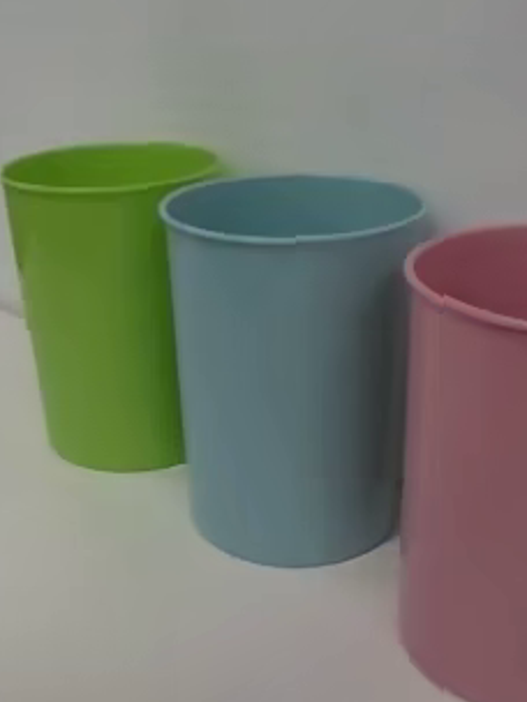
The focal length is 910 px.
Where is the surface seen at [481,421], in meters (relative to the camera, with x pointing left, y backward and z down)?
(-0.099, -0.415, 0.033)

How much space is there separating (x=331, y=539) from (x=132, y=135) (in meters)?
0.397

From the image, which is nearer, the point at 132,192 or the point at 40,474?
the point at 132,192

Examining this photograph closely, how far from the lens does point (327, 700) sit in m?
0.477

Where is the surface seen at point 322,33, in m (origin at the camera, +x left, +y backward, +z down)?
(-0.038, -0.631, -0.205)

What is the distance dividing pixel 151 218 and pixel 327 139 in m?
0.133

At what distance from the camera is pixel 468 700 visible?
47.4cm

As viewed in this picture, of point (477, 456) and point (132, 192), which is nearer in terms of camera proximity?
point (477, 456)

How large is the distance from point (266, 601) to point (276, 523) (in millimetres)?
54

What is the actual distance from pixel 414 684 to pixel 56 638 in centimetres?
21.3

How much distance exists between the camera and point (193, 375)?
1.914 feet

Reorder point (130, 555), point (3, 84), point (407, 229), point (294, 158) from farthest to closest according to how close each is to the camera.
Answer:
point (3, 84) > point (294, 158) > point (130, 555) > point (407, 229)

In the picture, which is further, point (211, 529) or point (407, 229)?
point (211, 529)

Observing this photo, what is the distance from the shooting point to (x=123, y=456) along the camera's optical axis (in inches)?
27.85

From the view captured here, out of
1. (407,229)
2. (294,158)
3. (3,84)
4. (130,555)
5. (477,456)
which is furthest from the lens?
(3,84)

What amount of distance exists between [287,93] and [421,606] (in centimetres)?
37.1

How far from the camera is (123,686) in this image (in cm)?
48.8

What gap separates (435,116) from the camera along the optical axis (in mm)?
588

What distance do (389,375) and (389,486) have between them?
0.277 feet

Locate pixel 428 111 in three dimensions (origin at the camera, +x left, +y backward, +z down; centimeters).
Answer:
(-10.2, -59.2, -14.6)

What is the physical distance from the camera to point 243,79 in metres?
0.692

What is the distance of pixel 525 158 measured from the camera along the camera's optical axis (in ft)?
1.819

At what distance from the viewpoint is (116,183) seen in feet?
2.530
